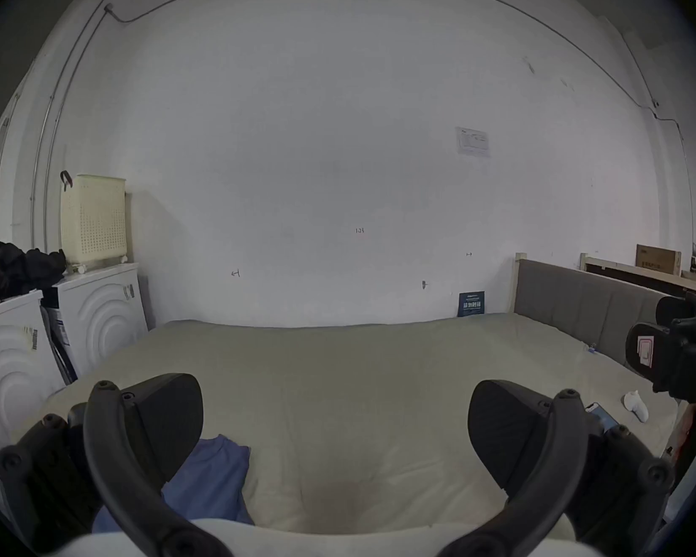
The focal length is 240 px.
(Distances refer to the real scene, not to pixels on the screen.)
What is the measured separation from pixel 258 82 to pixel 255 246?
0.908m

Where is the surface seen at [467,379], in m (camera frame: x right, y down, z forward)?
(0.383, 0.325, 0.671)

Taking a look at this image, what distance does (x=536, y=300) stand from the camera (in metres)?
0.994

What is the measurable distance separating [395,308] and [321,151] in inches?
34.58

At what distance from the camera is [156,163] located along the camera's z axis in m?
0.977

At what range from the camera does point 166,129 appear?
934 mm

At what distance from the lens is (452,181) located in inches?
44.45

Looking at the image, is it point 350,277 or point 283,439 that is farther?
point 350,277

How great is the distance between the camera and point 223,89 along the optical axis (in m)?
0.921

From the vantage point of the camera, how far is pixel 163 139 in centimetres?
94.7

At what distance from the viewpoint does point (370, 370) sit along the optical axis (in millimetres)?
771

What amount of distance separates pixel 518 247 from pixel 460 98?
95.7 cm

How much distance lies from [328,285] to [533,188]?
1.418 m

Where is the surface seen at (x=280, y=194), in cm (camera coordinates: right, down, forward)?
(-32.8, -40.5, 108.3)

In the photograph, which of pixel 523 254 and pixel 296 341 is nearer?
pixel 296 341

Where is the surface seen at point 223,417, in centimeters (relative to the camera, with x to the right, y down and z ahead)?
(-31.8, 36.6, 49.9)

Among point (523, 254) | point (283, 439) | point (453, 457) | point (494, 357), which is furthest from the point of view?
point (523, 254)

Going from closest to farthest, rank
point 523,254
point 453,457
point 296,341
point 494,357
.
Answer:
1. point 453,457
2. point 494,357
3. point 296,341
4. point 523,254

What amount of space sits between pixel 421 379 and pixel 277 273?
81.6cm

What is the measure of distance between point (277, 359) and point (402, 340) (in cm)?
52.0

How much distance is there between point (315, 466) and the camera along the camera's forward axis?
391 mm

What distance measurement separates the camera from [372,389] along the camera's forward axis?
2.176 feet

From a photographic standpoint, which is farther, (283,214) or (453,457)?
(283,214)
